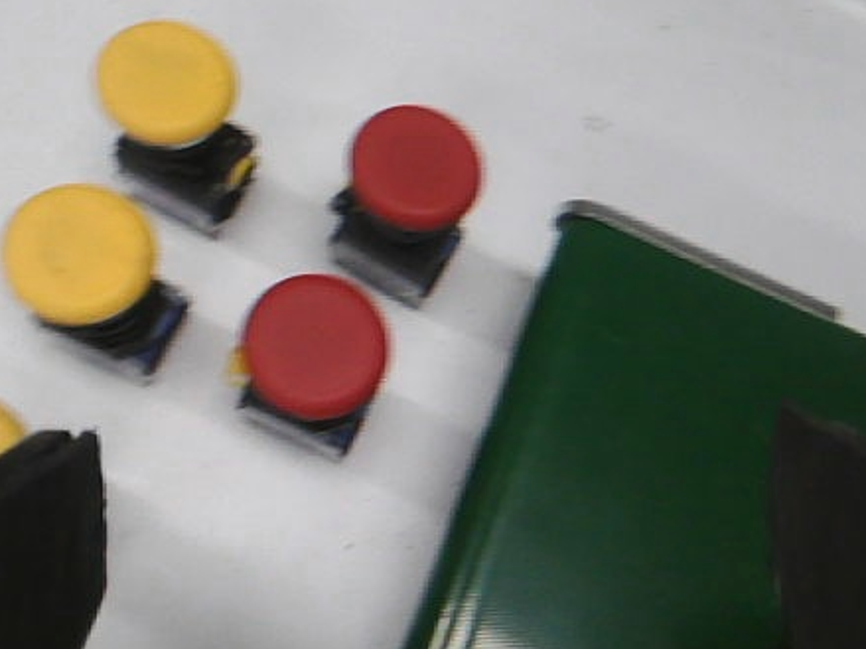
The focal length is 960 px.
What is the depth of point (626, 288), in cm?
26.9
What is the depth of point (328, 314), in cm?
25.2
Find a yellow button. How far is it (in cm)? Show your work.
Pixel: (164, 73)
Edges: (117, 34), (212, 128)
Size in pixels = sqrt((212 - 117)^2 + (128 - 34)^2) = 134 px
True size: about 3.8 cm
Depth = focal length * true size / size in pixels = 960 * 3.8 / 134 = 27.2 cm
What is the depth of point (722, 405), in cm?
26.1
